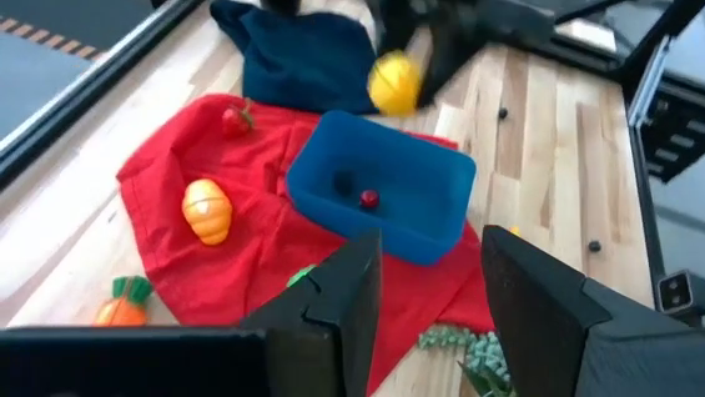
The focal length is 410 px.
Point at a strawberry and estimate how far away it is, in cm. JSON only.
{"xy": [237, 117], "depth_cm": 48.9}
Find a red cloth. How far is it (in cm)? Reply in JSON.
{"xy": [215, 282], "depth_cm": 39.6}
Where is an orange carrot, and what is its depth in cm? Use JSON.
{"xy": [122, 311], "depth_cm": 33.7}
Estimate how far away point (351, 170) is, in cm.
50.8
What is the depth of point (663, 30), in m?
0.669
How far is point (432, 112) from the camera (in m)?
0.609
